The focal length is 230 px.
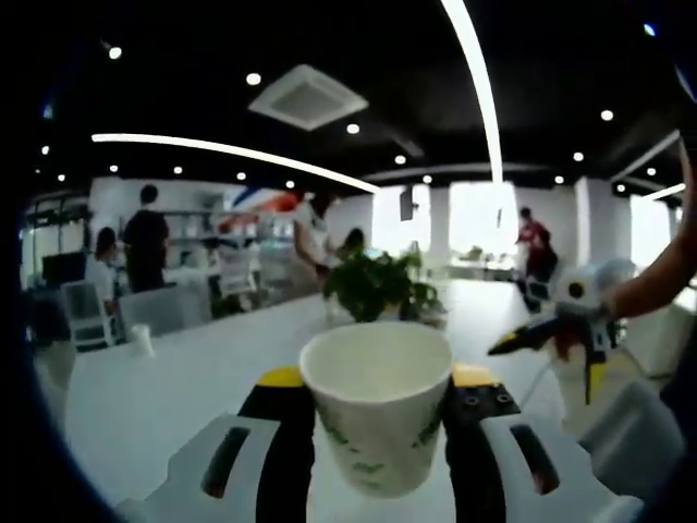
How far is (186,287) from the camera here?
757 mm

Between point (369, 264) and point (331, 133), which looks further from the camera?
point (331, 133)

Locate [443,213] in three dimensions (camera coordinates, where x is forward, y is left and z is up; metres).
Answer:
(5.194, -1.674, 1.277)

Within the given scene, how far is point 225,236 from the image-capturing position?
4.263 metres

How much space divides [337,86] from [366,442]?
2.293 metres

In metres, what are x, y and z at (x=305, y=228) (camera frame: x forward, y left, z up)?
(1.604, 0.482, 0.280)

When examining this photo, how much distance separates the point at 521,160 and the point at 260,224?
5.253 m

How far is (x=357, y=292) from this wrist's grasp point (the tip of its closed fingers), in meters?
0.600

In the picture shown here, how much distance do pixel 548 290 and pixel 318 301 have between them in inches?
94.22

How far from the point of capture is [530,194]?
158.59 inches

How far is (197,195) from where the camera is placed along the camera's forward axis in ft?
11.986

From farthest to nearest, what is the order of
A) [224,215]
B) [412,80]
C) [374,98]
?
[224,215] → [374,98] → [412,80]

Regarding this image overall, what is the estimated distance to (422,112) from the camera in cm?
258.6

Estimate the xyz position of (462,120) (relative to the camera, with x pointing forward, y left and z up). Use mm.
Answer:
(2656, -1280, 2097)

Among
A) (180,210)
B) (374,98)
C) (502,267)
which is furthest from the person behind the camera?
(180,210)

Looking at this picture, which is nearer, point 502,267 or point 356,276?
point 356,276

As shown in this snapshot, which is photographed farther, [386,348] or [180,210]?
[180,210]

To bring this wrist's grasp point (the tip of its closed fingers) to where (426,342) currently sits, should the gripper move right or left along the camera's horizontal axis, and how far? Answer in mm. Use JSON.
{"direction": "right", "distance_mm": 29}

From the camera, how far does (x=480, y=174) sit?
462.1 centimetres

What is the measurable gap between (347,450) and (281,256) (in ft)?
10.334

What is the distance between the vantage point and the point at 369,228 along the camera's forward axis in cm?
621.9

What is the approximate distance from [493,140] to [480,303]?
2.505 m

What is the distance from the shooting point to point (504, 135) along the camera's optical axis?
2790mm

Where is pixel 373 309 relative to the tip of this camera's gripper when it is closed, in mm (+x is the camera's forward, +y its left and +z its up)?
(605, -4, -84)

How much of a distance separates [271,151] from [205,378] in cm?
418.8

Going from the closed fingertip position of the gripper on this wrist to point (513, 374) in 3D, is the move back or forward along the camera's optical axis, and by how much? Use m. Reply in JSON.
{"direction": "forward", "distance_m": 0.352}

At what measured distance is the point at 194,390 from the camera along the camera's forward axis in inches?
14.44
